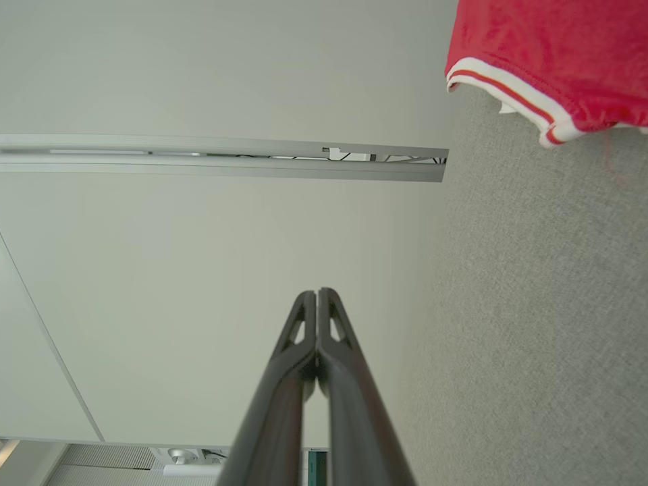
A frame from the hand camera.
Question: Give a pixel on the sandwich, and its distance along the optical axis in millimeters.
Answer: The camera can't see the sandwich from here.

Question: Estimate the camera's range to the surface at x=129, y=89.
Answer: That's 547 mm.

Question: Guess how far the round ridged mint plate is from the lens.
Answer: No round ridged mint plate in view, so I can't say.

